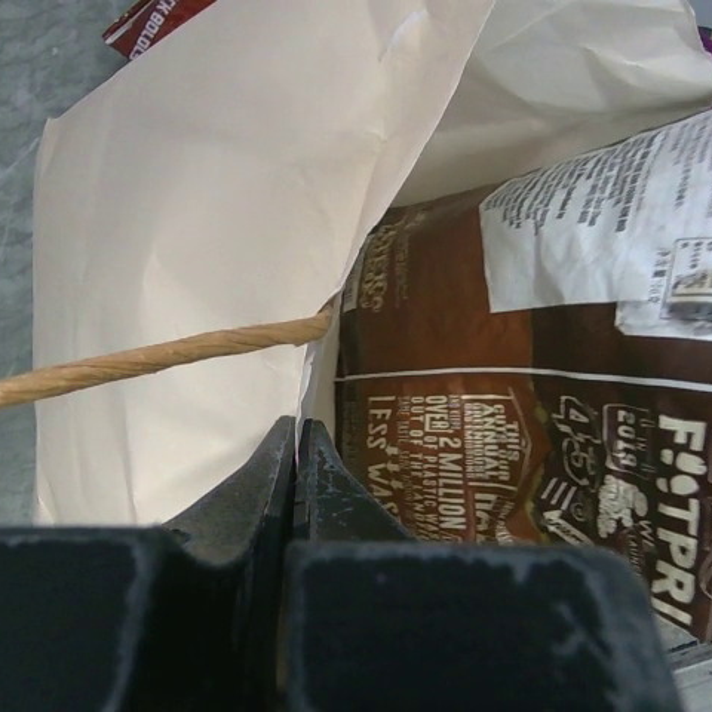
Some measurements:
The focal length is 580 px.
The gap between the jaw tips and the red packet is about 13.4 inches.
